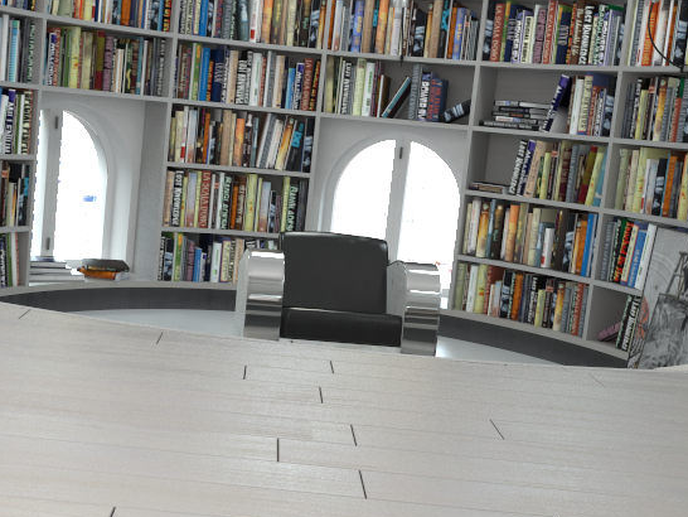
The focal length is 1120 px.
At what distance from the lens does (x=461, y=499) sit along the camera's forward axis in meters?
1.65

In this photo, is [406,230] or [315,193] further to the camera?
[406,230]

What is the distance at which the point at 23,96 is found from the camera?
5.84 m

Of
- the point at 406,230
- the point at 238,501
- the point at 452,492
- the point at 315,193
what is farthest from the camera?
the point at 406,230

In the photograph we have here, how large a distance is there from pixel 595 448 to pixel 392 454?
41cm

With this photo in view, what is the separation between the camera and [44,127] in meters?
15.2

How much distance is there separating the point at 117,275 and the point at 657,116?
3.14 m

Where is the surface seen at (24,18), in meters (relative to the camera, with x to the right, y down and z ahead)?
(-1.73, -1.30, 5.94)

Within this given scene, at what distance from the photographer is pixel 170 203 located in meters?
6.72

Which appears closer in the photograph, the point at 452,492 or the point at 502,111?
the point at 452,492

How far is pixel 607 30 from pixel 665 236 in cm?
123

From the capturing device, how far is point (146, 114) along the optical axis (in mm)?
6857

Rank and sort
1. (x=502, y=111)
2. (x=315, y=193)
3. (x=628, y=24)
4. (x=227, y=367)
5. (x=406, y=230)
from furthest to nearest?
(x=406, y=230), (x=315, y=193), (x=502, y=111), (x=628, y=24), (x=227, y=367)

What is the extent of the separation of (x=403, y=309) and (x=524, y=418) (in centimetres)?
256

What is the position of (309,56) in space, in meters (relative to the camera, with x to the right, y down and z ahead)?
(-0.22, -1.29, 7.15)

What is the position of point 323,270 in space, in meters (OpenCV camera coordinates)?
(-0.10, 0.06, 5.14)

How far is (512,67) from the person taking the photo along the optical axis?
6593 mm

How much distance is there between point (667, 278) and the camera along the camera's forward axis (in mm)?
5647

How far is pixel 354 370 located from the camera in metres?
2.44

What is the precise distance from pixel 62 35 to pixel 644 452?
16.0 feet

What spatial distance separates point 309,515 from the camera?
4.95 ft

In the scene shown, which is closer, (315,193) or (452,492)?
(452,492)

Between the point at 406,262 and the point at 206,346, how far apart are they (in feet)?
7.90
